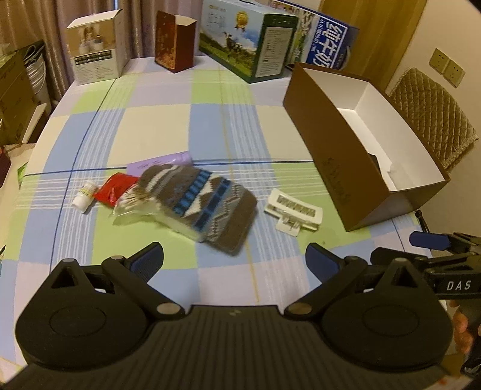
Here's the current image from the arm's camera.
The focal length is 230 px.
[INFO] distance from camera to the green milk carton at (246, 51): 48.4 cm.
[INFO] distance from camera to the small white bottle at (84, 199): 27.9 cm.
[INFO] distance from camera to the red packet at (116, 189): 28.9 cm.
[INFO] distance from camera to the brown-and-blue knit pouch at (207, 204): 26.6 cm.
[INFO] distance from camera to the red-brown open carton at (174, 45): 46.0 cm.
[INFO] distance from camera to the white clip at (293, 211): 31.1 cm.
